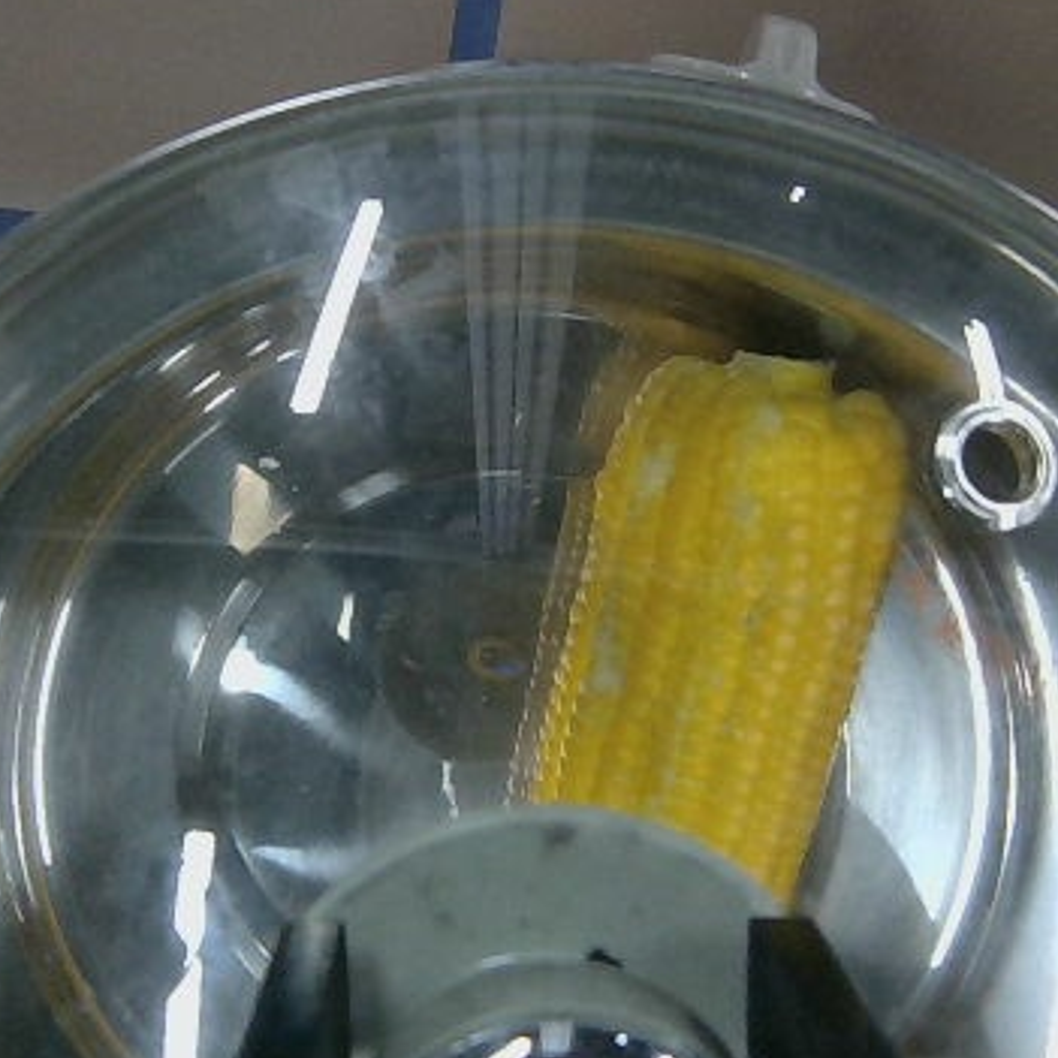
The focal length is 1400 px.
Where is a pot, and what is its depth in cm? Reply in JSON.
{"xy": [128, 613], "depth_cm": 25.6}
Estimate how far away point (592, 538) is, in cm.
24.1
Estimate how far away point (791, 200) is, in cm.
19.7
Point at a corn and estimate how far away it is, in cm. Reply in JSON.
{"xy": [730, 550], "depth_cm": 22.4}
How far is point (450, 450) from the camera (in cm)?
25.8
